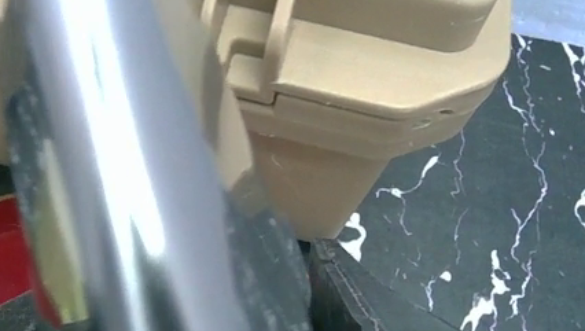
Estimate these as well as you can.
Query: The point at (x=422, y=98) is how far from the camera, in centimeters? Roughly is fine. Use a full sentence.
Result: The point at (x=422, y=98) is at a depth of 17 cm.
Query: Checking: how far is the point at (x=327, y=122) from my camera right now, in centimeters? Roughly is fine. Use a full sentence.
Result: The point at (x=327, y=122) sits 18 cm from the camera.
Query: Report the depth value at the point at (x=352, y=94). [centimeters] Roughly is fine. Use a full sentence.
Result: The distance from the camera to the point at (x=352, y=94) is 17 cm.
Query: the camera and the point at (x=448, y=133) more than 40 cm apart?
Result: nope
